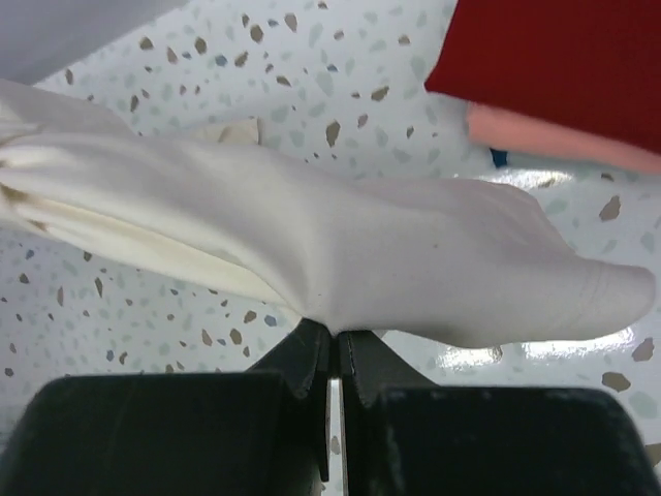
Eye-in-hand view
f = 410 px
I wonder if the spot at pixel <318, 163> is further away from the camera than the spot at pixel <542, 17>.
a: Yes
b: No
a: Yes

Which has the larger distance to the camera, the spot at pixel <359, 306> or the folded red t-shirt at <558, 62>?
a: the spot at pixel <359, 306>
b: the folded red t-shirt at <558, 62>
b: the folded red t-shirt at <558, 62>

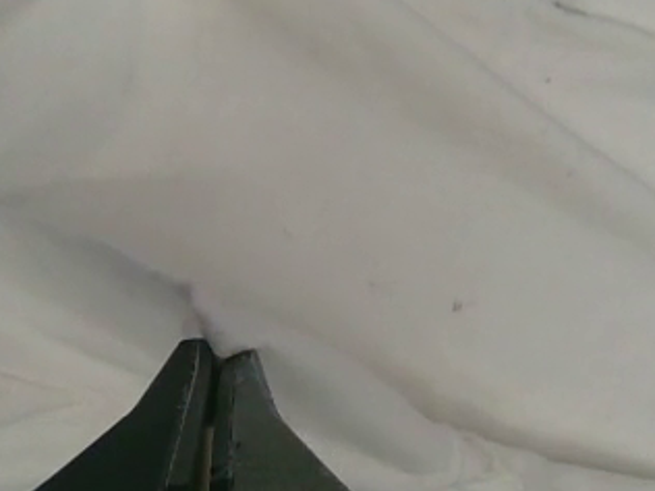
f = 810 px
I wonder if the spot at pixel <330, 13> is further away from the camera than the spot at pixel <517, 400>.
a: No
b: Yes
a: No

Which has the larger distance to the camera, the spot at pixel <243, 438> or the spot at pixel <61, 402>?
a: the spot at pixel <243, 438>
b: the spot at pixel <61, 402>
b: the spot at pixel <61, 402>

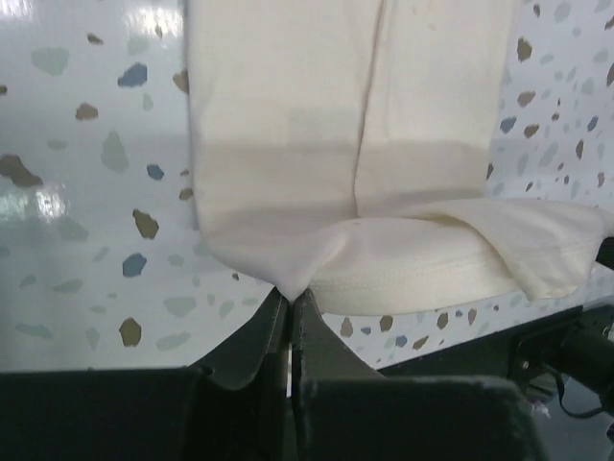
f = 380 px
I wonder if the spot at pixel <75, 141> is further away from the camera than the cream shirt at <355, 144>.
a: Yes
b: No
b: No

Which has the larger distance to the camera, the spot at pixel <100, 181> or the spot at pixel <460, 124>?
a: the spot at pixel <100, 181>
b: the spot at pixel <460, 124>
b: the spot at pixel <460, 124>

